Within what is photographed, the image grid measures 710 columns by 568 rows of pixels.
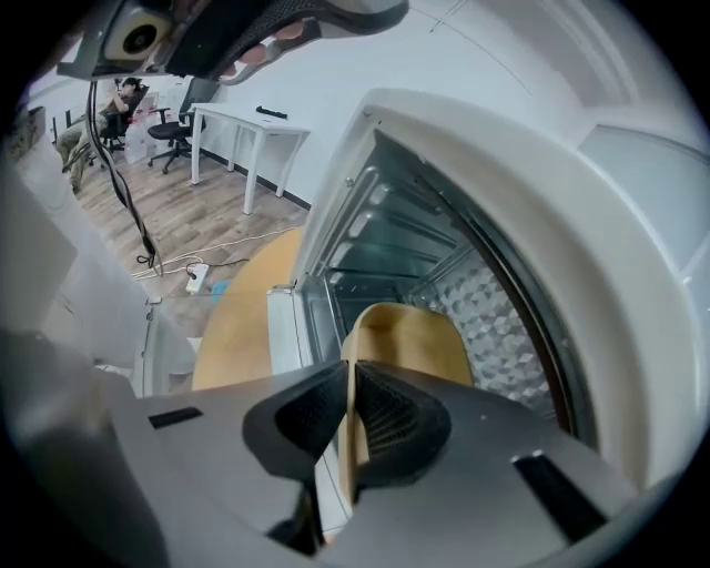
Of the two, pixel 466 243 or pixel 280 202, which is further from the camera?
pixel 280 202

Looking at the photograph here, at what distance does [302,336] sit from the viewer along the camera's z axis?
0.206 m

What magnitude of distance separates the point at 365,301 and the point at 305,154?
5.648ft

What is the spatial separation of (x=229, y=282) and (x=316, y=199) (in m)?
1.052

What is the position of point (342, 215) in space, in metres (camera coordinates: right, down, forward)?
(-0.012, -0.058, 0.143)

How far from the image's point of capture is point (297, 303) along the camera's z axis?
0.735ft

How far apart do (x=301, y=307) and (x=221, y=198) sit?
1782mm

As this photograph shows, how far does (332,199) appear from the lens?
0.424 feet

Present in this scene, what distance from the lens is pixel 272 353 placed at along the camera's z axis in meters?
0.183

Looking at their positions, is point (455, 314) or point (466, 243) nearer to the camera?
point (466, 243)

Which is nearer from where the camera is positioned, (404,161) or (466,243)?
(404,161)

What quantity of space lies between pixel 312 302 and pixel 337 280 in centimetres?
5.3

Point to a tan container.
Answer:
(417, 332)

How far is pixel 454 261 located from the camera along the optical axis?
275 millimetres

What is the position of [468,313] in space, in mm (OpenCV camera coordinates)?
(192, 55, 250)

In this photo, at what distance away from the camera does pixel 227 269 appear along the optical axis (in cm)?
93.6

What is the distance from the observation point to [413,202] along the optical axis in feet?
0.483

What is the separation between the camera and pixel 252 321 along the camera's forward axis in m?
0.202
